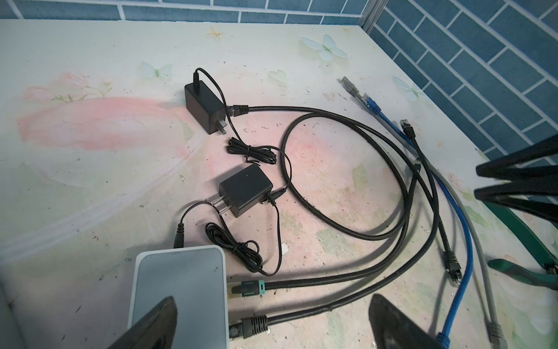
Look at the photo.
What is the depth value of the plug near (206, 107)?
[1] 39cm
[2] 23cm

2

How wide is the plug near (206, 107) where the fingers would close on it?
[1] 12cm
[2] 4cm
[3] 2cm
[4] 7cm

2

